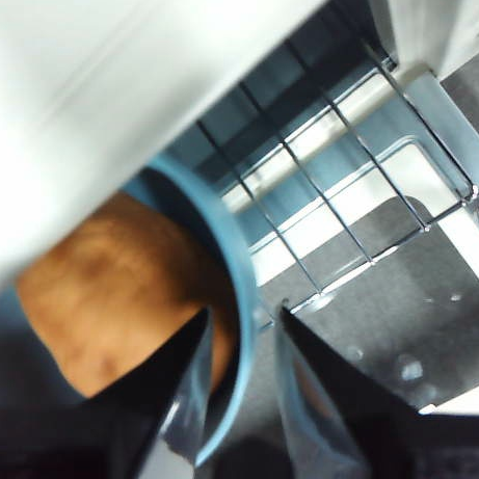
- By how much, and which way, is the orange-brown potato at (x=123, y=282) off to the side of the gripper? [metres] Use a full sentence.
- I need to move sideways to line up with the orange-brown potato at (x=123, y=282), and the move is 0.038 metres left.
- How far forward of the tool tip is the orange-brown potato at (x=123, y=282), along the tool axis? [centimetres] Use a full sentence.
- In the gripper's forward direction, the gap from the tips to the orange-brown potato at (x=123, y=282) measures 1.1 centimetres.
